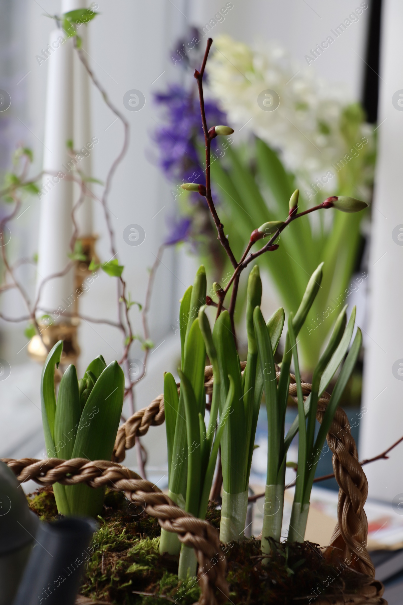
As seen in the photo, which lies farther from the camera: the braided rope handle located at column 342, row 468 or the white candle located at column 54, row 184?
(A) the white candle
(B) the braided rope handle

(A) the white candle

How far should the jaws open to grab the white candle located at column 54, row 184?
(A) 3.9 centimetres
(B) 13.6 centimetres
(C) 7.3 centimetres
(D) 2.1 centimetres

(D) 2.1 centimetres

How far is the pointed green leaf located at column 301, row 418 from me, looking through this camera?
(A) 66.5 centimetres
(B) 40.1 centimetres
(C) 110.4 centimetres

(B) 40.1 centimetres

